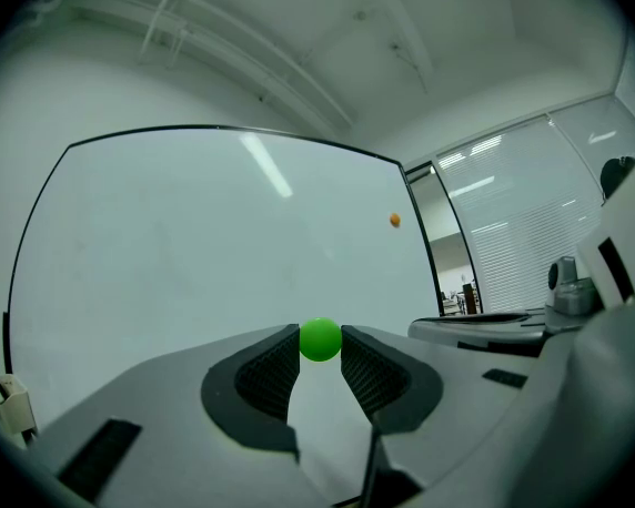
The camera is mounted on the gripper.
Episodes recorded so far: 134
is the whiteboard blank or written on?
Looks blank
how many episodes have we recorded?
134 episodes have been recorded so far.
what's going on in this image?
A gripper with dark ridged fingers holds a bright green ball in front of a large whiteboard with a small orange object on it.
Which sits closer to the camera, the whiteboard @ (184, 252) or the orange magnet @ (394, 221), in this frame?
the whiteboard
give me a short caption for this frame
Gripper holding green ball near whiteboard
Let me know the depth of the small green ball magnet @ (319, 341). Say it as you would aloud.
eleven centimetres
